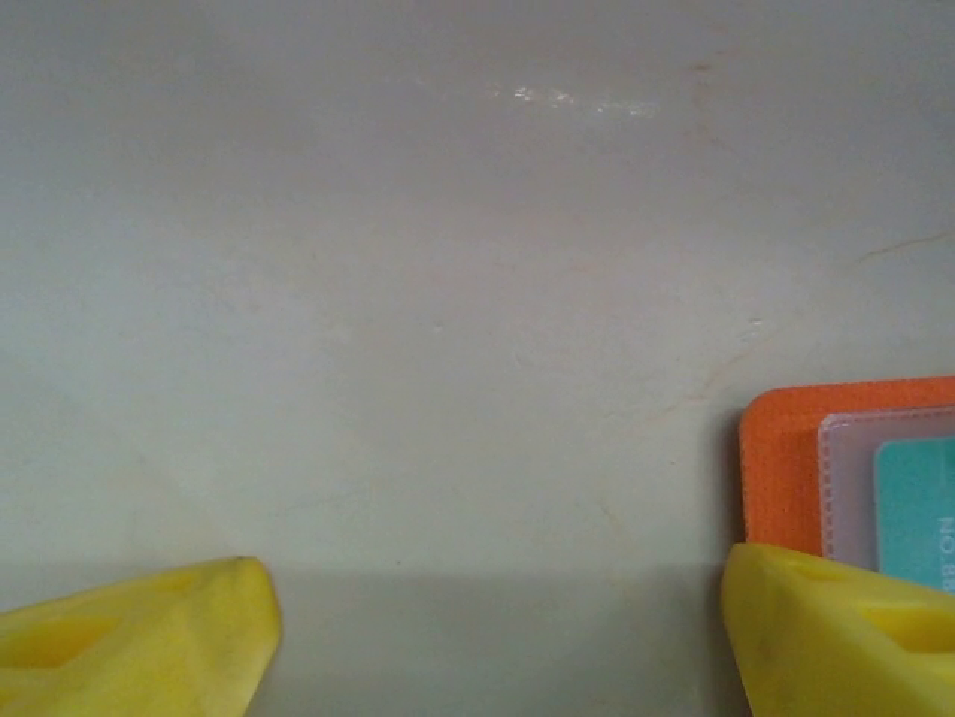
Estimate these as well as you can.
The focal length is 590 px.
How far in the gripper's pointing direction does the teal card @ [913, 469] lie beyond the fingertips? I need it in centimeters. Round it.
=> 1 centimeter
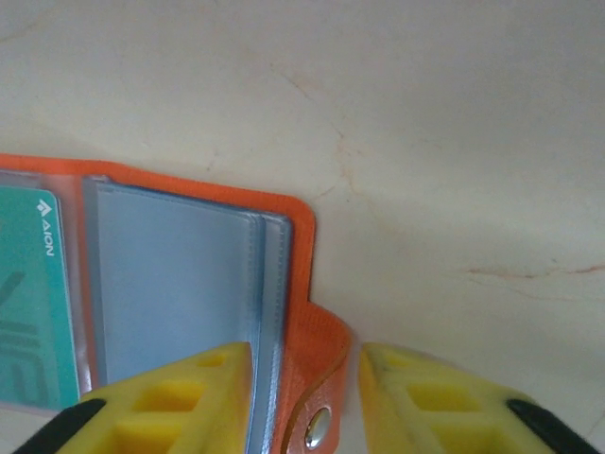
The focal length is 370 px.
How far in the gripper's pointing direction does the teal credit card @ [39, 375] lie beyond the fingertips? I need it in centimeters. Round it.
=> 3 centimeters
